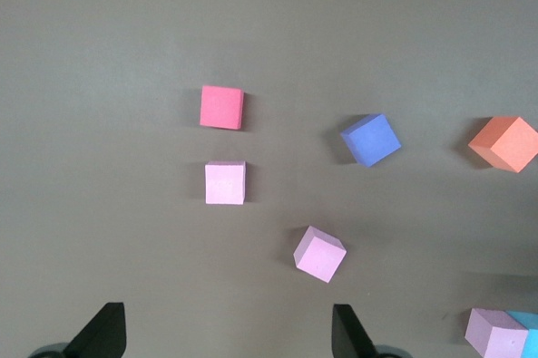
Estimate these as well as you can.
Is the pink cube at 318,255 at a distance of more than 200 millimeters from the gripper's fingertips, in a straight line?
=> yes
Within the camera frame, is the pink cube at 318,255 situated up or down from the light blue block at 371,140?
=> down
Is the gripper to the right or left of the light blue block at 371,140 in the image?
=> left
